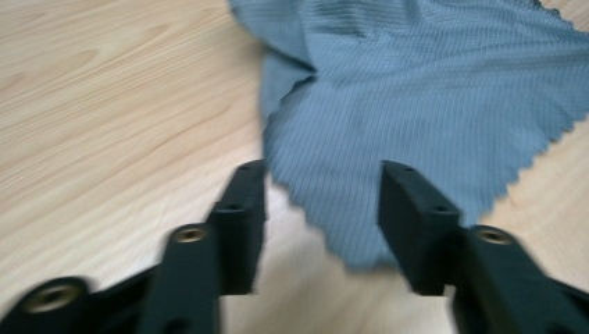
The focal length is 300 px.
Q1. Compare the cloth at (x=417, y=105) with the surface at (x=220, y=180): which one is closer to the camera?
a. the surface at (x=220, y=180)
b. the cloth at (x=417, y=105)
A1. a. the surface at (x=220, y=180)

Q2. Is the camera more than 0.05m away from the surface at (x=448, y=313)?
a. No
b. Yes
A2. b. Yes

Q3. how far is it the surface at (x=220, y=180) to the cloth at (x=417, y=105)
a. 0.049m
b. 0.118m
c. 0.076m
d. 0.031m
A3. b. 0.118m

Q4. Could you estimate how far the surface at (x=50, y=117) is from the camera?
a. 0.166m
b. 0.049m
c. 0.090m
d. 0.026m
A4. a. 0.166m

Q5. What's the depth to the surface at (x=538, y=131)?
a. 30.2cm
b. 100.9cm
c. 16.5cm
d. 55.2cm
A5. c. 16.5cm

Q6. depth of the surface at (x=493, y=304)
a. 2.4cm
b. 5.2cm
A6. b. 5.2cm

